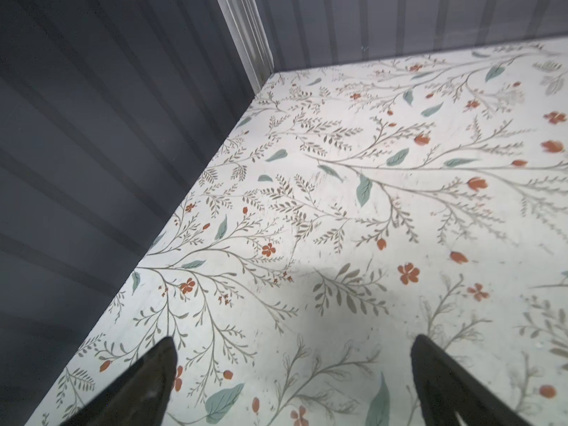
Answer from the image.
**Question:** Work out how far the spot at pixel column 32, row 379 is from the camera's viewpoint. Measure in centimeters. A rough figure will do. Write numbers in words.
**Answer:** Twenty-six centimetres

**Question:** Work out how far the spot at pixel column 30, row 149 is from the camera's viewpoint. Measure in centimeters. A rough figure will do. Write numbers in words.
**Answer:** Twenty-four centimetres

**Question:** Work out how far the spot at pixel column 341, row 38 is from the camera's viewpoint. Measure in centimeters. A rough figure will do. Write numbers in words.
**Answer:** Forty-two centimetres

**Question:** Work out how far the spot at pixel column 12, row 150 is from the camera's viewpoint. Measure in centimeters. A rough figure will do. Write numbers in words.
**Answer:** Twenty-three centimetres

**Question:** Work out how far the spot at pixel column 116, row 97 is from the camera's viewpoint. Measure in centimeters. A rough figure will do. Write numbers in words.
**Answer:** Thirty centimetres

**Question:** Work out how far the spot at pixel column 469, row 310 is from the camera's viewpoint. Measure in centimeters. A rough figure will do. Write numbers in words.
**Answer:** Sixteen centimetres

